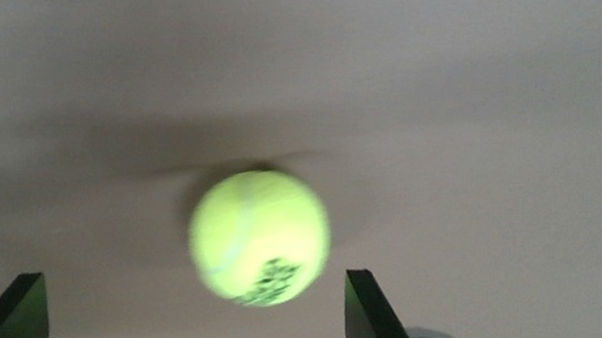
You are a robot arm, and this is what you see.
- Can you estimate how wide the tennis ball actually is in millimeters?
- 71 mm.
